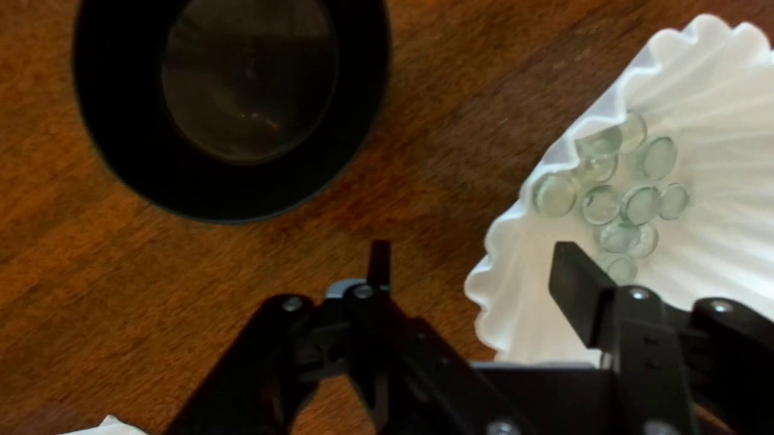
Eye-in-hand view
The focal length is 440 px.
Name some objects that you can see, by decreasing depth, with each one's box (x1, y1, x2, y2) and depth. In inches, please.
1. clear glass bead: [627, 224, 659, 259], 8.6 in
2. clear glass bead: [595, 219, 641, 253], 8.4 in
3. clear glass bead: [659, 183, 690, 220], 8.4 in
4. clear glass bead: [620, 185, 661, 225], 8.2 in
5. clear glass bead: [580, 185, 620, 225], 8.1 in
6. clear glass bead: [634, 137, 678, 181], 8.0 in
7. clear glass bead: [573, 154, 619, 184], 7.9 in
8. clear glass bead: [533, 173, 577, 218], 7.8 in
9. clear glass bead: [619, 112, 647, 153], 7.8 in
10. clear glass bead: [576, 126, 623, 159], 7.7 in
11. black cup: [73, 0, 390, 223], 6.3 in

